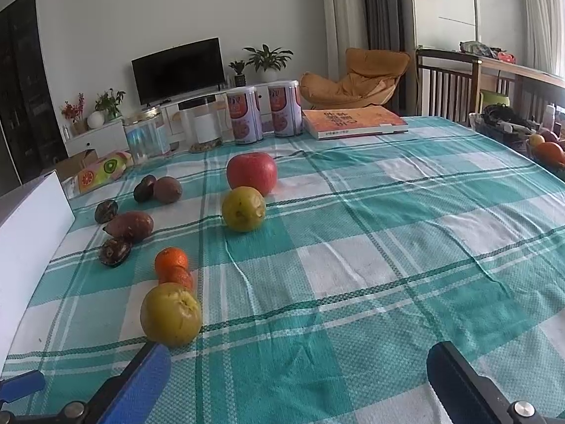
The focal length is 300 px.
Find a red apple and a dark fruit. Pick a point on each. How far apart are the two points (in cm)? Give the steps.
Red apple: pixel (249, 169), depth ≈ 37.2 cm
Dark fruit: pixel (108, 209), depth ≈ 39.7 cm
Gap in the image plane ≈ 23.3 cm
Depth gap = 39.7 − 37.2 = 2.5 cm
Total distance = √(gap in the image plane² + depth gap²) = √(23.3² + 2.5²) = 23.4 cm
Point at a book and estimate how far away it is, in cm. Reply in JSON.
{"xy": [373, 120], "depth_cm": 59.5}
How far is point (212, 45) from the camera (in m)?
2.281
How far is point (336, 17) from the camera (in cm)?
216.3
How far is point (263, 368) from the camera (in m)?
0.200
